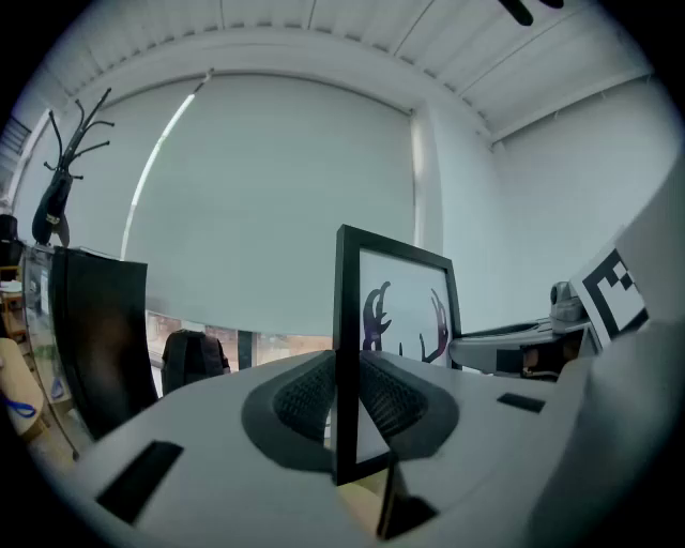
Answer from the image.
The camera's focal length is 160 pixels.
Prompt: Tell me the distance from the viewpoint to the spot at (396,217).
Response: 91.9 centimeters

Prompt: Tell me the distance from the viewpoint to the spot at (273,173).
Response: 70.3 centimeters

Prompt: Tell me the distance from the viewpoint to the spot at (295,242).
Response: 73.5 centimeters

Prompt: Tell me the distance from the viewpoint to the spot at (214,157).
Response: 60.1 centimeters

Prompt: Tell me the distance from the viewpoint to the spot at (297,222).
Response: 73.9 centimeters

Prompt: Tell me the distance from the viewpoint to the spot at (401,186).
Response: 94.7 centimeters

